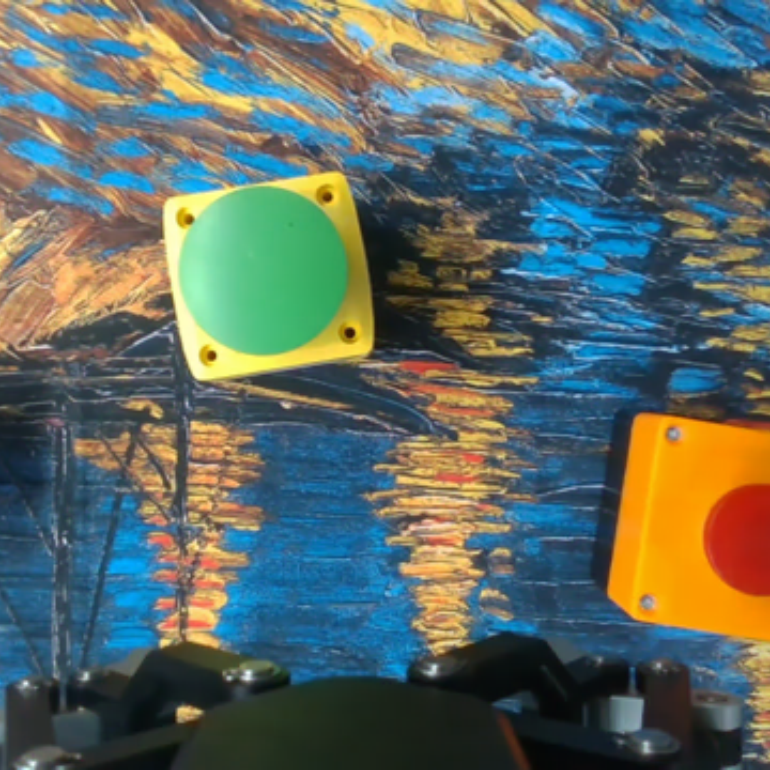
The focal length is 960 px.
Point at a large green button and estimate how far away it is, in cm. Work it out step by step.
Location: (262, 259)
Edges: (183, 297), (344, 243)
Size in the image = √((344 − 183)² + (297 − 243)²) = 170 px
Actual size ≈ 5.9 cm
Distance from the camera = focal length × actual size / size in the image = 960 × 5.9 / 170 = 33.3 cm
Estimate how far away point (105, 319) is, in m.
0.423
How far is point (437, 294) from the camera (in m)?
0.426
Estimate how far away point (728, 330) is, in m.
0.428
